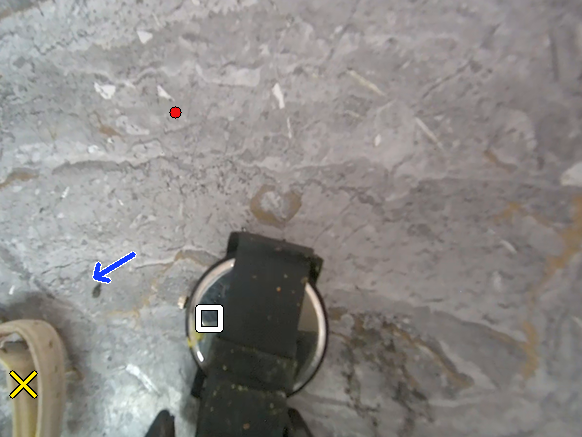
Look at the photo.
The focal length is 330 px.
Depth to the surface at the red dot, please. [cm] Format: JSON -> {"value_cm": 9.9}
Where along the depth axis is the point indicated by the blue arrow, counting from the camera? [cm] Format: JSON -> {"value_cm": 9.9}
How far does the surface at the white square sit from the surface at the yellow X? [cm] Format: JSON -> {"value_cm": 6.2}
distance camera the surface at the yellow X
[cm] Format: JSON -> {"value_cm": 8.5}
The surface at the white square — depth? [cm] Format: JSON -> {"value_cm": 9.0}
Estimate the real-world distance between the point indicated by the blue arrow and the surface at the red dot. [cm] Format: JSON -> {"value_cm": 5.7}
